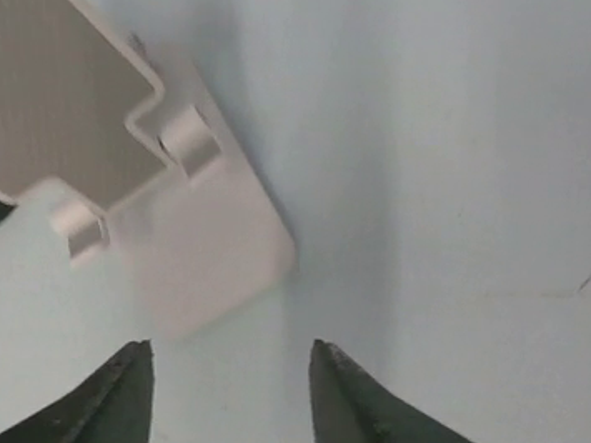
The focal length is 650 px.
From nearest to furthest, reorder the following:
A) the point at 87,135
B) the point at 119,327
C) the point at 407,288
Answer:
the point at 87,135
the point at 407,288
the point at 119,327

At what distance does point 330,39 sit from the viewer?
0.818ft

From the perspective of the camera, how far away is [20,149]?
0.640ft

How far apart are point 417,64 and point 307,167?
0.052 m

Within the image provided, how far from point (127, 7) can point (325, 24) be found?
85 mm

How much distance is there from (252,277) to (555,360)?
4.24 inches

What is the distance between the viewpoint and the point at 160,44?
0.878ft

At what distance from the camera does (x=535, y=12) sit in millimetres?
232

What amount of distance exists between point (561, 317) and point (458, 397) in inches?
1.66

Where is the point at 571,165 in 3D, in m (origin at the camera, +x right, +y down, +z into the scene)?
(0.089, -0.018, 0.222)

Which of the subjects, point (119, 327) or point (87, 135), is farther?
point (119, 327)

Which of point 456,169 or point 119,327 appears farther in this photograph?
point 119,327

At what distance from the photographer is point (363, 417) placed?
9.7cm

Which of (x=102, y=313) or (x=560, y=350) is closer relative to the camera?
(x=560, y=350)

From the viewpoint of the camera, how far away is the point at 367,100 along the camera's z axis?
243mm

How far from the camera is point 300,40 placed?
25.2 cm

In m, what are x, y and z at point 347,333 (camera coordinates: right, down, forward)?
(0.018, 0.041, 0.234)

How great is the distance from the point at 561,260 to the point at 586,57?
67mm

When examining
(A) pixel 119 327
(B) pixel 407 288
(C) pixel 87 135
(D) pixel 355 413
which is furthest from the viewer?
(A) pixel 119 327

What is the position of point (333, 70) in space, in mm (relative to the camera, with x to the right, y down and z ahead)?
(13, -55, 247)

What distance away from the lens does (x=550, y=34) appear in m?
0.230

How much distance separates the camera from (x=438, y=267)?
229 mm

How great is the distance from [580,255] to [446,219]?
0.142ft
